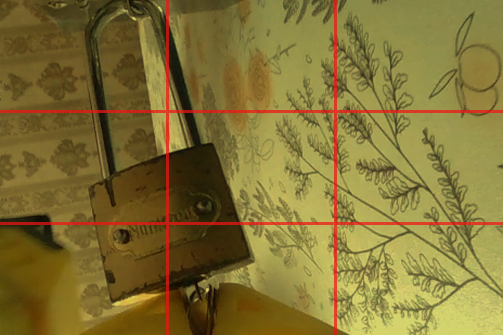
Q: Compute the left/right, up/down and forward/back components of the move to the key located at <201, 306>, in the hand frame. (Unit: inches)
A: left by 0.0 / up by 0.4 / back by 0.4
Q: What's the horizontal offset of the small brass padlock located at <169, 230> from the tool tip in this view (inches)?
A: left by 0.3
